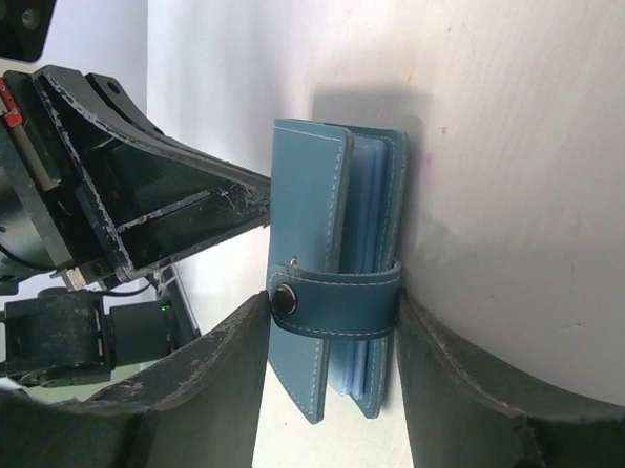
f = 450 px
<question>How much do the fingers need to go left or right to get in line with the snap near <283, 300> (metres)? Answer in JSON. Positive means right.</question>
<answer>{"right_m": -0.015}</answer>
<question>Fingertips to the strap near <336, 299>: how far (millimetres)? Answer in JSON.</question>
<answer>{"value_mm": 15}</answer>
